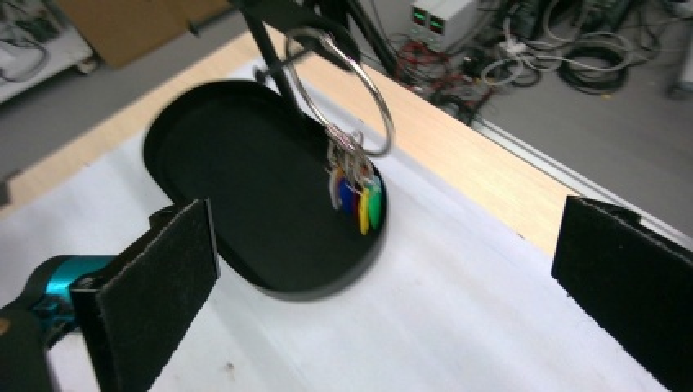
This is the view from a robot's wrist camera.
Question: Depth estimate for the surface at column 399, row 25, please. [cm]
Answer: Maybe 154 cm.

Question: Give me the depth of the surface at column 538, row 319. [cm]
Answer: That's 27 cm.

Question: Need depth of the surface at column 661, row 110 from the camera. [cm]
Answer: It's roughly 113 cm from the lens.

Question: What's the depth of the surface at column 437, row 67 in this frame? [cm]
Answer: Approximately 137 cm.

